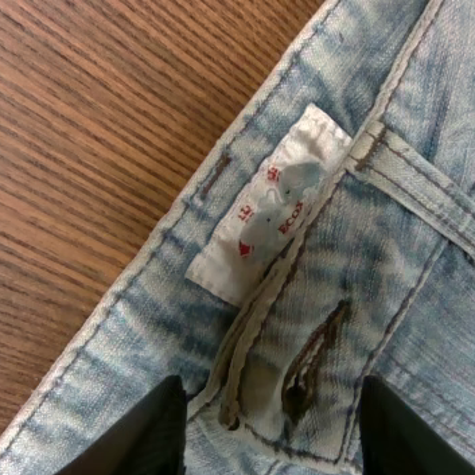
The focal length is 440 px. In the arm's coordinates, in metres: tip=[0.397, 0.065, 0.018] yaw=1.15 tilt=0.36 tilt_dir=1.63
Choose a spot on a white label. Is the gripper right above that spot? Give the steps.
White label: pixel (256, 229)
Where the gripper would land: (241, 338)
Error right in the image ≈ 0.005 m
Error up in the image ≈ 0.030 m
Image right, in the arm's axes = (cos(yaw), sin(yaw)) = (cos(1.15), sin(1.15)) = (0.408, 0.913)
Image up, in the arm's axes = (-sin(yaw), cos(yaw)) = (-0.913, 0.408)
Move = error right × image right + error up × image up = 0.005 × (0.408, 0.913) + 0.030 × (-0.913, 0.408) = (-0.025, 0.017) m
Target = tip + move = (0.397, 0.065) + (-0.025, 0.017) = (0.372, 0.082) m
Distance to move = √((-0.025)² + 0.017²) = 0.030 m
Lined up (within 0.02 m)? 0.030 ≥ 0.02, so no
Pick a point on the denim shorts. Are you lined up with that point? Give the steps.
Denim shorts: pixel (429, 233)
Where the gripper would land: (241, 338)
Error right in the image ≈ 0.058 m
Error up in the image ≈ 0.025 m
Image right, in the arm's axes = (cos(yaw), sin(yaw)) = (cos(1.15), sin(1.15)) = (0.408, 0.913)
Image up, in the arm's axes = (-sin(yaw), cos(yaw)) = (-0.913, 0.408)
Move = error right × image right + error up × image up = 0.058 × (0.408, 0.913) + 0.025 × (-0.913, 0.408) = (0.001, 0.063) m
Target = tip + move = (0.397, 0.065) + (0.001, 0.063) = (0.398, 0.128) m
Distance to move = √(0.001² + 0.063²) = 0.063 m
Lined up (within 0.02 m)? 0.063 ≥ 0.02, so no
